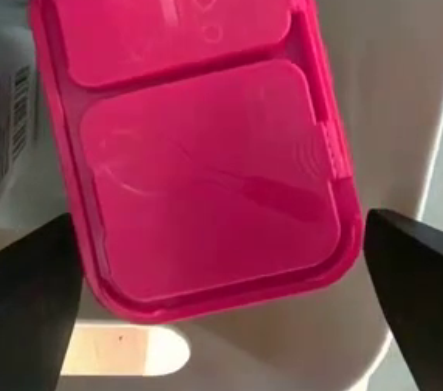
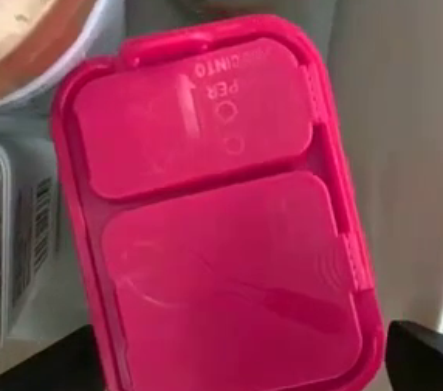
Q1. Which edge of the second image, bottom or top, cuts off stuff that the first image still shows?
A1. Bottom

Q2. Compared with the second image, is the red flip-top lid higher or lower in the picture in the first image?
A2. Higher

